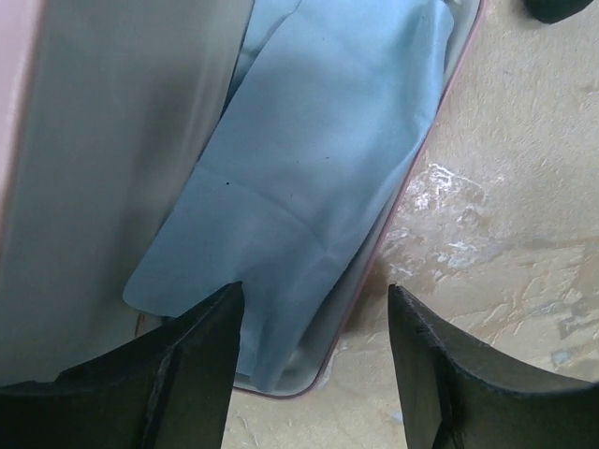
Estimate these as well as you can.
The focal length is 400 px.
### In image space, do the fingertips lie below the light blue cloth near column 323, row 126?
yes

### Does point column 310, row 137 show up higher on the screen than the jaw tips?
yes

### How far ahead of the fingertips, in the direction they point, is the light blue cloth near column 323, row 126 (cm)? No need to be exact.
3

